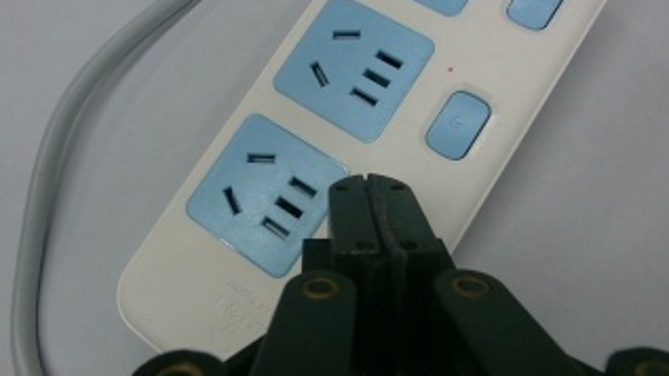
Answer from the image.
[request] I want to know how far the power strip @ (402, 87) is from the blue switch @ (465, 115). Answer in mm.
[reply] approximately 18mm
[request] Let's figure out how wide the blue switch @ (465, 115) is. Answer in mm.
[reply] approximately 11mm
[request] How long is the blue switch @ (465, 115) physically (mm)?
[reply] approximately 18mm
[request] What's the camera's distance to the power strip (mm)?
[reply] approximately 123mm
